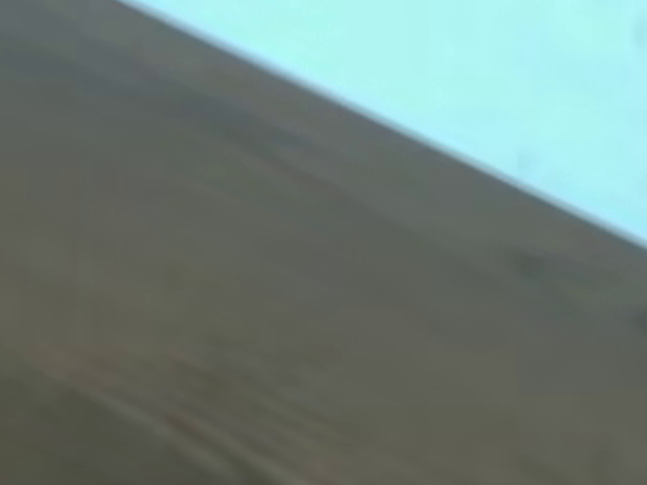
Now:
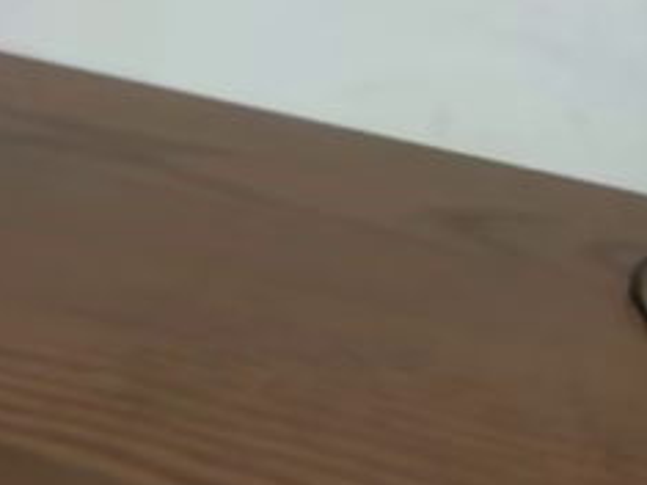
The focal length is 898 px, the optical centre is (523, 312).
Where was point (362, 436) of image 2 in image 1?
[400, 458]
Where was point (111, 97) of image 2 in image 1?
[227, 73]
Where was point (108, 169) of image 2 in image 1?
[215, 146]
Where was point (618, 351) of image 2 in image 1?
[644, 424]
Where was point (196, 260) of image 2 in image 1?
[280, 253]
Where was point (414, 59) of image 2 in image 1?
[513, 99]
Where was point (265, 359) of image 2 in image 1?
[327, 365]
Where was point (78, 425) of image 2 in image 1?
[155, 394]
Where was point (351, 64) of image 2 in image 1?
[453, 91]
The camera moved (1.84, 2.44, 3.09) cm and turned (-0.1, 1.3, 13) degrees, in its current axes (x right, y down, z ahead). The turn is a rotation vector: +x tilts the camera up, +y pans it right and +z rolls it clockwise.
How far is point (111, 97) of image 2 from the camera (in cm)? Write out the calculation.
In image 1: (227, 73)
Lens distortion: small
Corrected for the turn = (227, 73) rotated by (0.1, -1.3, -13) degrees = (157, 145)
Disparity in y = 145 − 97 = 48 px
Pixels from centre = 145 − 312 = -167 px
Depth = (focal length × move down − pixels from centre × move ahead) / disparity = (898 × 2.44 − (-167) × 3.09) / 48 = (2191.12 − (-516.03)) / 48 = 2707.15 / 48 = 56.4 cm
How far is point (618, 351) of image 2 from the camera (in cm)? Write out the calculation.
In image 1: (644, 424)
Lens distortion: small
Corrected for the turn = (644, 424) rotated by (0.1, -1.3, -13) degrees = (645, 394)
Disparity in y = 394 − 351 = 43 px
Pixels from centre = 394 − 312 = 82 px
Depth = (focal length × move down − pixels from centre × move ahead) / disparity = (898 × 2.44 − 82 × 3.09) / 43 = (2191.12 − 253.38) / 43 = 1937.74 / 43 = 45.1 cm
